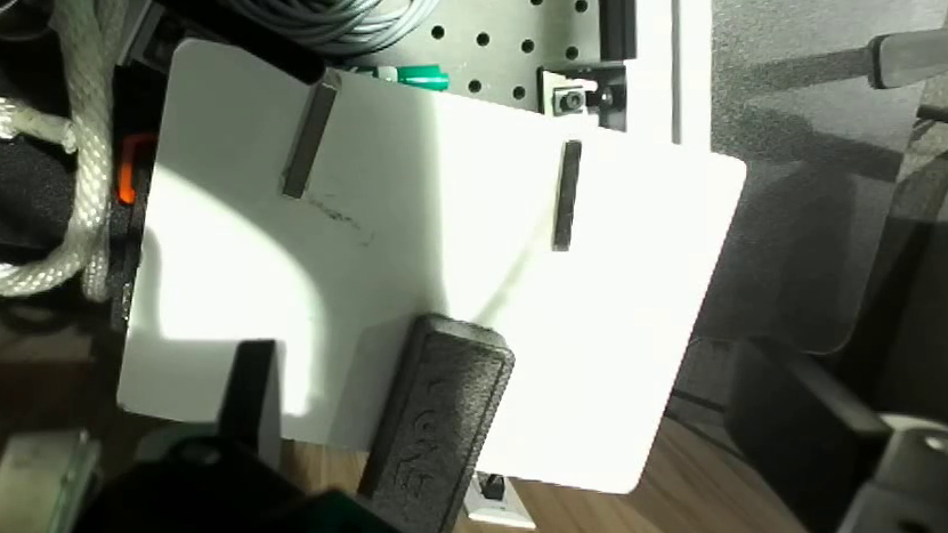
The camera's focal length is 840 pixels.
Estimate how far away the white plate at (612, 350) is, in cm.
45.6
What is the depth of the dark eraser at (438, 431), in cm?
44.9
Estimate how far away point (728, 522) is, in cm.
116.4
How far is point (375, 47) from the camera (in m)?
0.44
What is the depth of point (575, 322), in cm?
45.9
